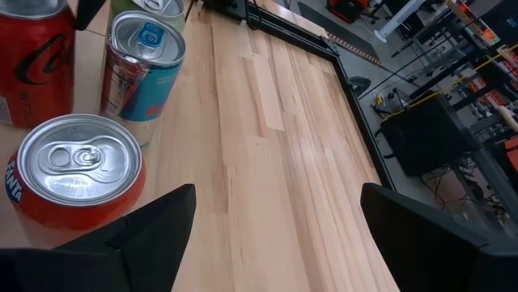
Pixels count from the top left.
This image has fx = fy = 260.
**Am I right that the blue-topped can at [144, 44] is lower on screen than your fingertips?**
no

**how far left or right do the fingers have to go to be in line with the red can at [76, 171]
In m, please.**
left: 0.101 m

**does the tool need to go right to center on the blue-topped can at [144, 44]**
no

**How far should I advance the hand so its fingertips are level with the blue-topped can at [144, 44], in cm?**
10.2 cm

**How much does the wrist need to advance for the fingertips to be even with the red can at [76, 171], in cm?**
2.3 cm

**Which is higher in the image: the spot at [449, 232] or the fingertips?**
the fingertips

